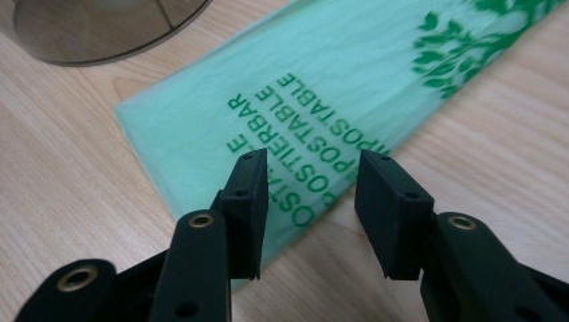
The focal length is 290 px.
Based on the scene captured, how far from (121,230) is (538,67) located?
0.193 m

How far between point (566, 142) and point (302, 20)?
131 millimetres

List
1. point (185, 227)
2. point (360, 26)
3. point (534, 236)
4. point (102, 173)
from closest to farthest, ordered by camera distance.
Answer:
point (185, 227) < point (534, 236) < point (102, 173) < point (360, 26)

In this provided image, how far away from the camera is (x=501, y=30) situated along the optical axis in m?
0.140

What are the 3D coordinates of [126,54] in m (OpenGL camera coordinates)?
(-0.088, 0.059, -0.162)

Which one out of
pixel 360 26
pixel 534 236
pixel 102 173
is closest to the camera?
pixel 534 236

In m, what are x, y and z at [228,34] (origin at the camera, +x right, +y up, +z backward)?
(-0.031, 0.071, -0.162)

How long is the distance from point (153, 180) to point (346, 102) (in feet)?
0.303

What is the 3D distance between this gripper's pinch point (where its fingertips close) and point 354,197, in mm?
20

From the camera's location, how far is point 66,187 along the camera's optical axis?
13.0cm

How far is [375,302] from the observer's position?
0.316 feet

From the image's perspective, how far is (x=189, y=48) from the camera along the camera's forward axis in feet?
0.527

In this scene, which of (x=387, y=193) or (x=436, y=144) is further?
(x=436, y=144)

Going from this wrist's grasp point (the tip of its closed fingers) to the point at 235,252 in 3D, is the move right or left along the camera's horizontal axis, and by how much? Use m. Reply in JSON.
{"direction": "left", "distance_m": 0.021}

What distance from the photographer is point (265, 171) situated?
0.091 meters

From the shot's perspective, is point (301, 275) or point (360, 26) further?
point (360, 26)

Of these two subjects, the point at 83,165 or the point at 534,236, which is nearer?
the point at 534,236

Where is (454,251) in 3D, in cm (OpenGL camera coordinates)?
(3.4, -1.8, -5.7)

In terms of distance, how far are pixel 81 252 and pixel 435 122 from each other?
15.5 cm

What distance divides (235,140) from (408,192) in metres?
0.081

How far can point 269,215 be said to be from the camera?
0.114 m

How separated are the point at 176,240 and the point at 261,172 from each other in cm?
3.1

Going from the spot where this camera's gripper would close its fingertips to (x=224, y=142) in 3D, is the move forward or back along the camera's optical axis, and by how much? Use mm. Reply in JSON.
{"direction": "forward", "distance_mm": 18}

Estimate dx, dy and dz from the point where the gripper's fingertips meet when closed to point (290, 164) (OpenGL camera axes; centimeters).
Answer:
(-0.6, 0.5, -1.0)

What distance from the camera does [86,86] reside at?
158mm

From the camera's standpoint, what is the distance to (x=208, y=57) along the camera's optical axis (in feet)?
0.511

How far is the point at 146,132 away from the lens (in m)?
0.138
